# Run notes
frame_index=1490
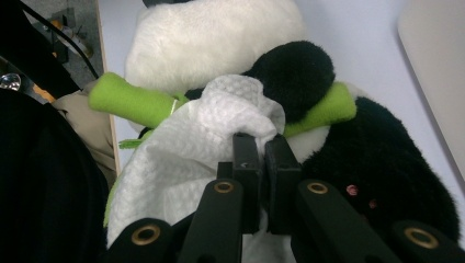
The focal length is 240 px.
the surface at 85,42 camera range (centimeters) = 112.1
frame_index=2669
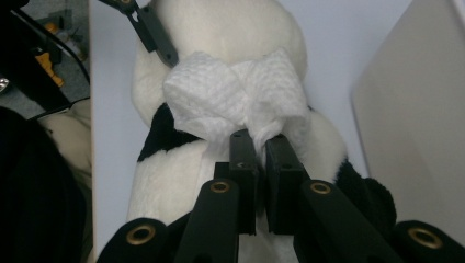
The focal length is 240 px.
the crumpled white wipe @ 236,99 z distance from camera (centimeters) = 11.0
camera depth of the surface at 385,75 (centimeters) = 19.3
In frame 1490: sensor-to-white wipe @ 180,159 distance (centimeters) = 10.5
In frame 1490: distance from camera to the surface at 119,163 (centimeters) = 22.3
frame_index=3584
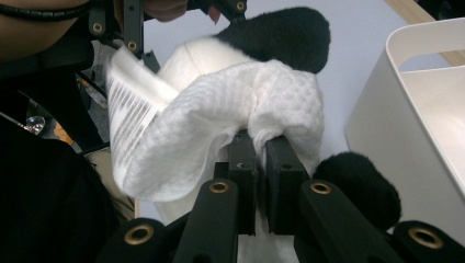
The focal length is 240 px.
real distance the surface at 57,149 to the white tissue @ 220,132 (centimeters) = 41.4
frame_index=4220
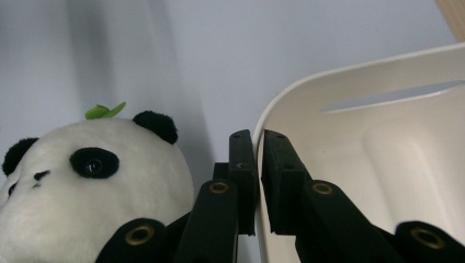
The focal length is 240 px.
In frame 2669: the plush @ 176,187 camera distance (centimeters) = 10.8
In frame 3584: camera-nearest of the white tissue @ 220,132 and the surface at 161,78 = white tissue @ 220,132
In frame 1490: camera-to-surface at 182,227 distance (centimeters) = 6.6
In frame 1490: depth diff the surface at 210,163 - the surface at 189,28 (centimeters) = -4.1
